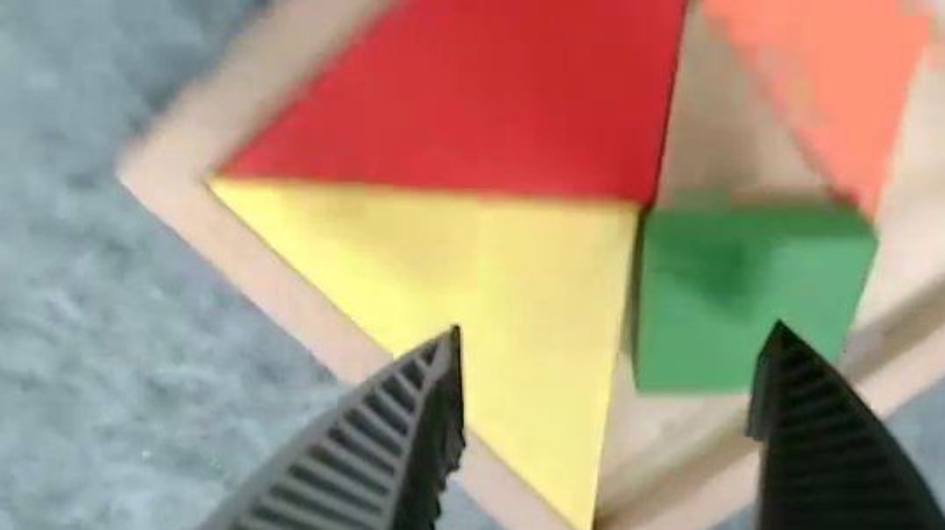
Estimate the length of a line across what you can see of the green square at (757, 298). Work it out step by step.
Actual span ~ 3.7 cm
Edges: (640, 298), (859, 298)
Span in pixels = 859 - 640 = 219 px
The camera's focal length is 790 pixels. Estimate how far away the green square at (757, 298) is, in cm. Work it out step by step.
Distance from the camera = focal length * actual span / span in pixels = 790 * 3.7 / 219 = 13.3 cm
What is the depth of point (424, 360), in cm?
11.5
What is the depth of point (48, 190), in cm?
13.3
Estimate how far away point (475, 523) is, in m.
0.167
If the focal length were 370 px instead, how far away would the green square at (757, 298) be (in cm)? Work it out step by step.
Distance from the camera = focal length * actual span / span in pixels = 370 * 3.7 / 219 = 6.3 cm
